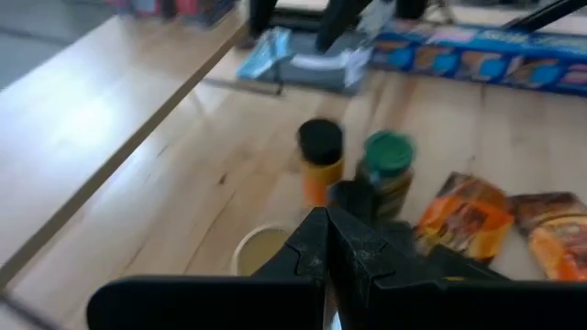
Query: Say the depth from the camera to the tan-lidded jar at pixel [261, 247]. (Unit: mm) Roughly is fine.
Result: 215mm
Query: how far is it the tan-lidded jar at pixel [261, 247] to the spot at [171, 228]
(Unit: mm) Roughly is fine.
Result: 191mm
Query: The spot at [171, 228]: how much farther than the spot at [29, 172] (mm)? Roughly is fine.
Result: 127mm
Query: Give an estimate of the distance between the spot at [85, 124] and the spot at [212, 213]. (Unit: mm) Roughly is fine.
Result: 164mm
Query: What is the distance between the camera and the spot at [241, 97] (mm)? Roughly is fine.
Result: 498mm
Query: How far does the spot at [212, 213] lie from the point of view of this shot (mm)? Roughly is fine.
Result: 366mm
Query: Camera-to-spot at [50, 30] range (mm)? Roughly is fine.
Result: 2584mm
